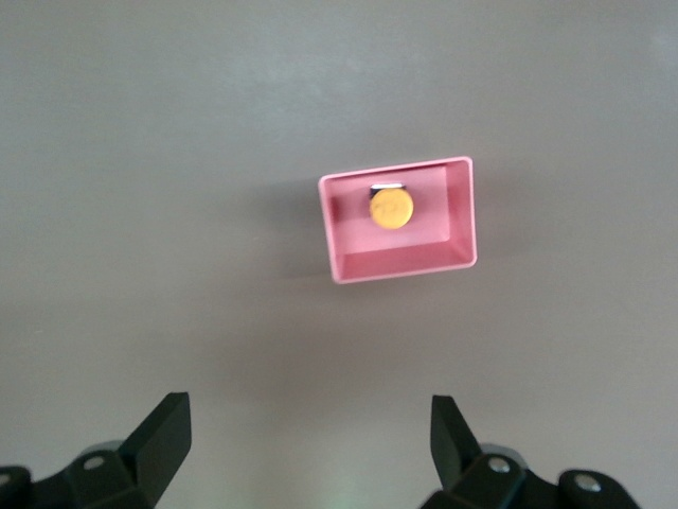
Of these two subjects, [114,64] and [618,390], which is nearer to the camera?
[114,64]

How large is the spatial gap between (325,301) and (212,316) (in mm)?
140

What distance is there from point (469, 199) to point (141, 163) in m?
0.351

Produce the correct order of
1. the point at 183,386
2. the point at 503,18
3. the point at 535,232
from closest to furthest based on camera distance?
the point at 503,18
the point at 535,232
the point at 183,386

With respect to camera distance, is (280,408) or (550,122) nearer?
(550,122)

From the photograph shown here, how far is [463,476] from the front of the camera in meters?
0.103

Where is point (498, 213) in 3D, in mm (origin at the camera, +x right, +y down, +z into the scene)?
(179, -48, 466)

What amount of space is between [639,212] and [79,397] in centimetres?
72.7

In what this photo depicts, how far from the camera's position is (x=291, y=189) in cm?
45.8

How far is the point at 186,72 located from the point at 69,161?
0.166 meters

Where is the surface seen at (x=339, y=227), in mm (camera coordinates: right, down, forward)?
(-2, -33, 468)

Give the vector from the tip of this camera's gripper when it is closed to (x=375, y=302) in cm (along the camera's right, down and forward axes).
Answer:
(5.2, -0.3, 33.3)

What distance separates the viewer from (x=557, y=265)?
0.484 m

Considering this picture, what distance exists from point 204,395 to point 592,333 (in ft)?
1.642

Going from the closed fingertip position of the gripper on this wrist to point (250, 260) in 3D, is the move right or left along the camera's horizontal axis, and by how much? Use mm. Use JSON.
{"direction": "left", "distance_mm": 96}

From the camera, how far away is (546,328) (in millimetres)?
507

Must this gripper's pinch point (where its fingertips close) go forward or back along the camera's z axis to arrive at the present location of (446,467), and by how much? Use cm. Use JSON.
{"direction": "back", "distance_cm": 3.7}

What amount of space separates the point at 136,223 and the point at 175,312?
0.379 feet

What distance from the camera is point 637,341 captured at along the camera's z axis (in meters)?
0.513

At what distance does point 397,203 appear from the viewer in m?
0.379

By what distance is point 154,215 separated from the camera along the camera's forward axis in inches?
18.33

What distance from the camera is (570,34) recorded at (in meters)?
0.414

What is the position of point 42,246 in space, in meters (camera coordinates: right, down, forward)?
(-0.350, -0.011, 0.475)

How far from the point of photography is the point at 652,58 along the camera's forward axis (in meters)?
0.420

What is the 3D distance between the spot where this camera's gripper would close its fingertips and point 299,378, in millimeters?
377

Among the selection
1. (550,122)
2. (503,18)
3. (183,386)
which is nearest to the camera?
(503,18)

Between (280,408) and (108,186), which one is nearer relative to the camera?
(108,186)
